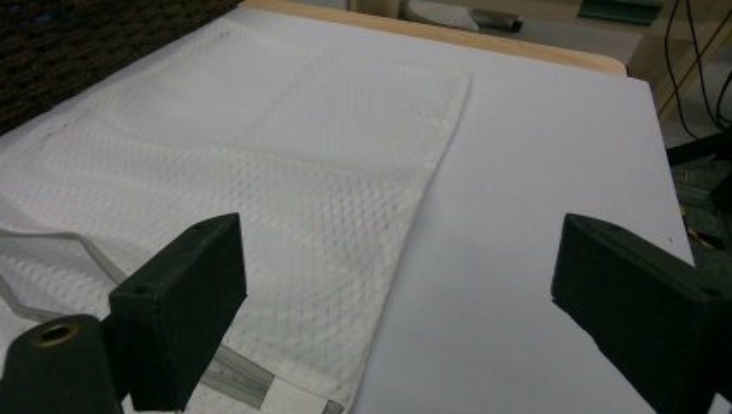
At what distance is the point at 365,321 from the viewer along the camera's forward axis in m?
0.180

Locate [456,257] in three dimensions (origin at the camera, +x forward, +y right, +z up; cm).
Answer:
(20.7, 5.0, -2.8)

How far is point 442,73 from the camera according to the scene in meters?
0.348

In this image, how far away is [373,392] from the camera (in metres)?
0.158

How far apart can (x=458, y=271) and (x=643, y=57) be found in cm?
173.7

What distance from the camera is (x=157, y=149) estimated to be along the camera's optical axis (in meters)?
0.258

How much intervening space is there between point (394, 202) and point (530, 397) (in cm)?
11.8

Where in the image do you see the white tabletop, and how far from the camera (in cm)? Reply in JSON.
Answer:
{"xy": [553, 156], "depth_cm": 26.9}

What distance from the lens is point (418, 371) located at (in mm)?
164

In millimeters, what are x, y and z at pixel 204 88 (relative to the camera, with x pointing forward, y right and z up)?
(323, -139, 102)

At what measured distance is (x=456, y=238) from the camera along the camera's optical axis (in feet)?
0.708

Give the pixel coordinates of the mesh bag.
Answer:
(259, 156)

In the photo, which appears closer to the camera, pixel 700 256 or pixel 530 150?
pixel 530 150

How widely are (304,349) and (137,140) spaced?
0.199m

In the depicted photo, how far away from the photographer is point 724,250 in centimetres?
101.0

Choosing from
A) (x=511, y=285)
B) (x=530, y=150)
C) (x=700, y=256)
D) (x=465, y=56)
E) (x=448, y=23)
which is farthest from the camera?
(x=448, y=23)

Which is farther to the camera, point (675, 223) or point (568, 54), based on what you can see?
point (568, 54)

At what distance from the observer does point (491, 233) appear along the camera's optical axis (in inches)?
8.62

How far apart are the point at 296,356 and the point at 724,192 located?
1.435m
